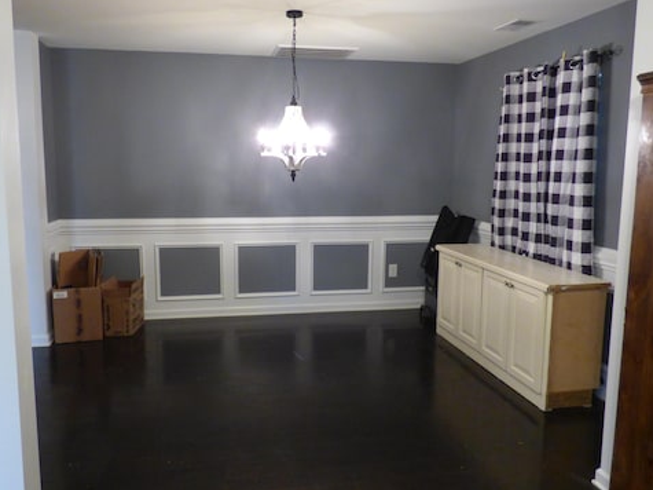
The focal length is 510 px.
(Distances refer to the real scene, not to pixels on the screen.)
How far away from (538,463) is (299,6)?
294 cm

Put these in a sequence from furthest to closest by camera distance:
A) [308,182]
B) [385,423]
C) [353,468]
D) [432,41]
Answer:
[308,182]
[432,41]
[385,423]
[353,468]

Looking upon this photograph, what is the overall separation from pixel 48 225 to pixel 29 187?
0.41 metres

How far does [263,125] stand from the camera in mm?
4761

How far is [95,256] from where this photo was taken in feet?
14.0

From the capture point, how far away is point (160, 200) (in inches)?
184

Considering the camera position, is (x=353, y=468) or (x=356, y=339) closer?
(x=353, y=468)

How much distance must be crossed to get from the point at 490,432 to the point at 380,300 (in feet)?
7.67

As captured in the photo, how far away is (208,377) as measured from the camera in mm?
3581

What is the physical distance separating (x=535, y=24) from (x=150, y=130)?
3244mm

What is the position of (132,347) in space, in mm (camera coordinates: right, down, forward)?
(-1576, 830, 4086)

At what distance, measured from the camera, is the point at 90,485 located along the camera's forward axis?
237cm

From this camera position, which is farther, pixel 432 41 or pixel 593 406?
pixel 432 41

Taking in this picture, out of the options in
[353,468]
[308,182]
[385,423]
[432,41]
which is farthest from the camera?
[308,182]

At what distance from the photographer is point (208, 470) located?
252 cm

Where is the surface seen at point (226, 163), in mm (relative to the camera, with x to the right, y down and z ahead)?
(-949, -773, 4750)

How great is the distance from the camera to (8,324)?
161 centimetres

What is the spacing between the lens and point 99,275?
14.3ft

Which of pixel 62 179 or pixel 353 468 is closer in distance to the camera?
pixel 353 468

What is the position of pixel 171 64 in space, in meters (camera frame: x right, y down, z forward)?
(-1.41, -1.64, 4.52)

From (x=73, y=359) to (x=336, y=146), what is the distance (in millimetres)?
2969

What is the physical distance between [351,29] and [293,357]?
251 centimetres

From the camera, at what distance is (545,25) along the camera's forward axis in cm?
368
